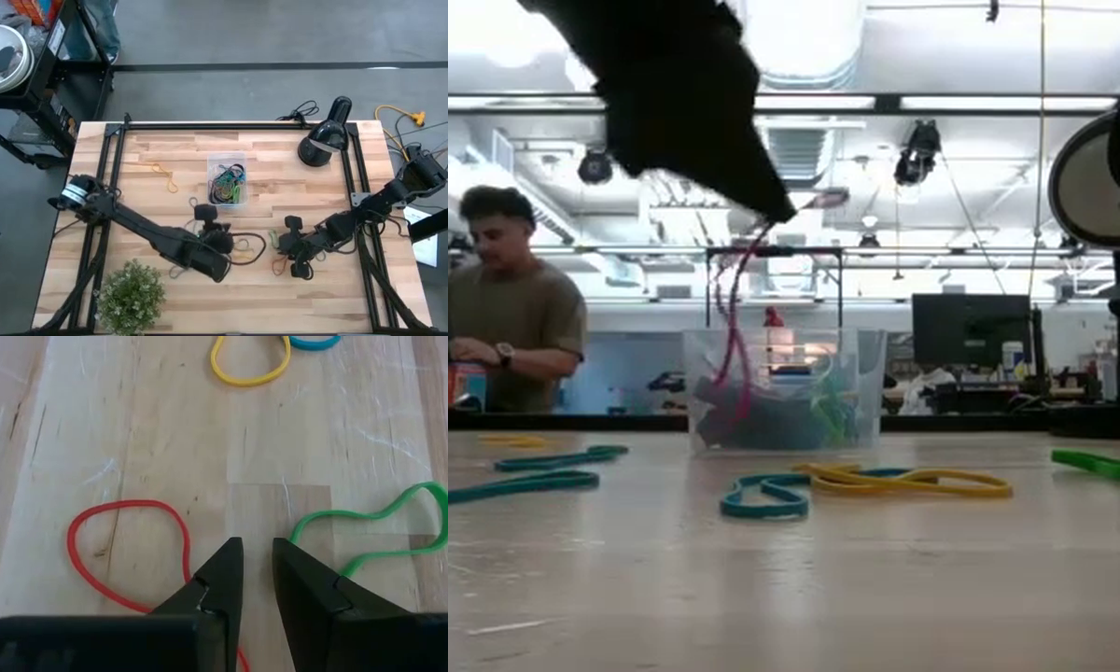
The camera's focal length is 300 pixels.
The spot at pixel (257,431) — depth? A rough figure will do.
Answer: Looks like 13 centimetres.
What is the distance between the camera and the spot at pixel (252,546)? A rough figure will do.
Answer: 12 centimetres or so.
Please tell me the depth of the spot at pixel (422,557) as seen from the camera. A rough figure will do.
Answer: Estimated at 12 centimetres.
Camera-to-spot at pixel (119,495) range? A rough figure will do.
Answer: Roughly 13 centimetres from the viewpoint.
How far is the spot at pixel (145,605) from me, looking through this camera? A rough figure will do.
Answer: 12 centimetres or so.
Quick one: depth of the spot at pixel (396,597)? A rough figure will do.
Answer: Close to 11 centimetres.
